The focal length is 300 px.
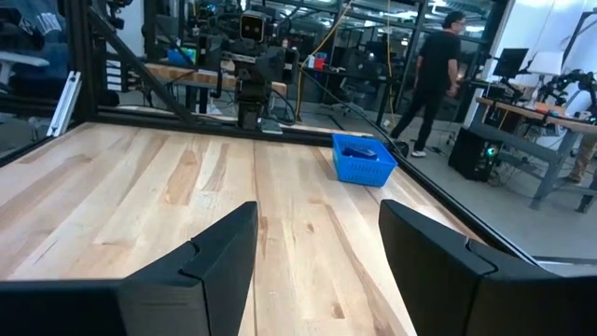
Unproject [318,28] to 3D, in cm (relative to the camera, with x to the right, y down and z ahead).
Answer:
(30.3, -191.3, 422.1)

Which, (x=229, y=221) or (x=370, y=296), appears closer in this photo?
(x=229, y=221)

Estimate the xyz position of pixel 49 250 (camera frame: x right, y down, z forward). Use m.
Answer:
(-0.258, 0.089, 0.313)

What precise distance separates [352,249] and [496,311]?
1.184 ft

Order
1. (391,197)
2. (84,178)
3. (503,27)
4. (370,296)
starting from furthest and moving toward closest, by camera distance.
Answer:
(503,27)
(391,197)
(84,178)
(370,296)

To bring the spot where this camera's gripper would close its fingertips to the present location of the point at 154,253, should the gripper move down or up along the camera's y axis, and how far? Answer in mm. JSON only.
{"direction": "down", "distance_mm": 79}

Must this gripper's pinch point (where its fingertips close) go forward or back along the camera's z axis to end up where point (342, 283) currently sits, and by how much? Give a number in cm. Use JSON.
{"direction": "forward", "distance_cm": 23.3}

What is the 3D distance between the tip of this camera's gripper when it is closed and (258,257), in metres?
0.271

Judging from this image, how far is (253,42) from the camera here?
1.814 feet

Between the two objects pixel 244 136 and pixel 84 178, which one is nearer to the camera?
pixel 84 178

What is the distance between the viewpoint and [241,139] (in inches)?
29.21

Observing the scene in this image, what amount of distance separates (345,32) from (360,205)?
4.271 meters

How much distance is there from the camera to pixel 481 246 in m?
0.070

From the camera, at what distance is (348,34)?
14.035 feet

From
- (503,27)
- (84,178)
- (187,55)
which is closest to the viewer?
(84,178)

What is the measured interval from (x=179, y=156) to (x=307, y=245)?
0.329 m

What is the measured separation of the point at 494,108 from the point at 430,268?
4132 mm

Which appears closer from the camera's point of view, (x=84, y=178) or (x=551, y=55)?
(x=84, y=178)

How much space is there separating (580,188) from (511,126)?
928 mm

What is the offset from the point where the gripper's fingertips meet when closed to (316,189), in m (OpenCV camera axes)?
(0.025, 0.025, 0.439)

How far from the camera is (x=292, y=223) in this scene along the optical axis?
43.5cm

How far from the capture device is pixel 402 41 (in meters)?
4.462

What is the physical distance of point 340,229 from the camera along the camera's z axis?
0.443 meters

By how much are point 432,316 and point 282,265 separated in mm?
293

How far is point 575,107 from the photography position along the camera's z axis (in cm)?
308.2

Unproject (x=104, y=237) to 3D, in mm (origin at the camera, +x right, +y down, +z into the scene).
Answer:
(-219, 82, 344)

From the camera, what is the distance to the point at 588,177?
2996 mm
